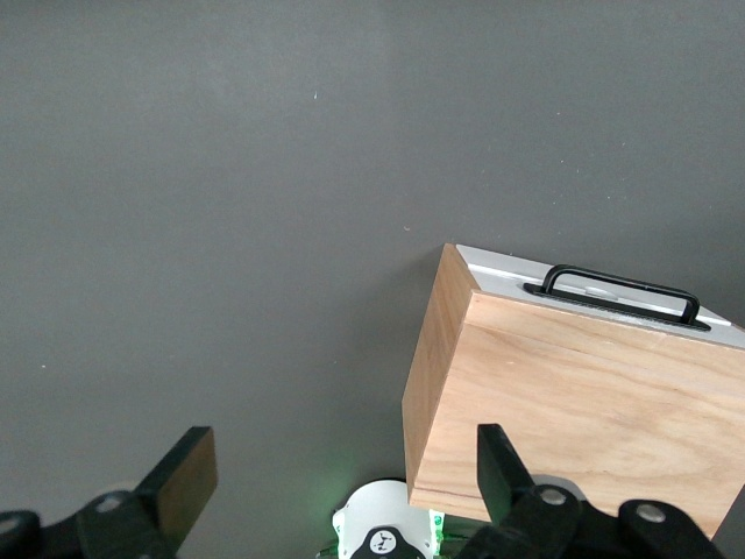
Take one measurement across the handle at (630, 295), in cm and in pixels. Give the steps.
Physical size ≈ 16.9 cm
Opposite edges: (545, 278), (698, 310)
Apparent size = sqrt((698 - 545)^2 + (310 - 278)^2) = 156 px
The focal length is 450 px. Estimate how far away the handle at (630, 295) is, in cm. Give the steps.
Depth = focal length * physical size / apparent size = 450 * 16.9 / 156 = 48.7 cm
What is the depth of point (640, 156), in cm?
57.5
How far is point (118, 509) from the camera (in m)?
0.103
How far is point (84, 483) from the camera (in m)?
0.746
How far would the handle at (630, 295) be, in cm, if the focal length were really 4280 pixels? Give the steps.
Depth = focal length * physical size / apparent size = 4280 * 16.9 / 156 = 463.7 cm
